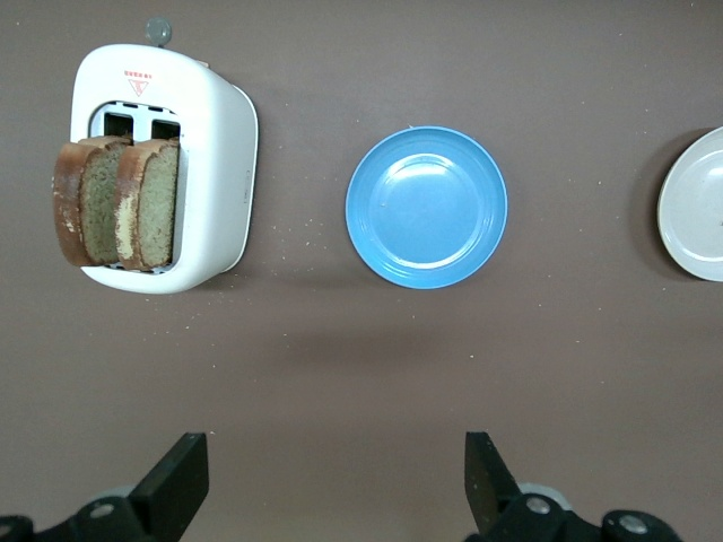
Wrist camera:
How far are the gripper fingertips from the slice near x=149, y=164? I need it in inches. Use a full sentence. From the end effector fingertips to the slice near x=149, y=164 it is 10.8 in.
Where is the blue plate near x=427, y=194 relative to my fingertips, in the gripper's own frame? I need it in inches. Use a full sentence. In the gripper's own frame, the offset from the fingertips to the blue plate near x=427, y=194 is 3.4 in to the right, 5.1 in up and 15.7 in forward.
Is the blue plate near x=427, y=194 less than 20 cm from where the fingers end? No
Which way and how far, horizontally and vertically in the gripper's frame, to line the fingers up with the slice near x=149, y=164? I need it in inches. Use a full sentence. Aligning the claw with the slice near x=149, y=164 in gripper coordinates takes 6.1 in to the left and 5.2 in up.
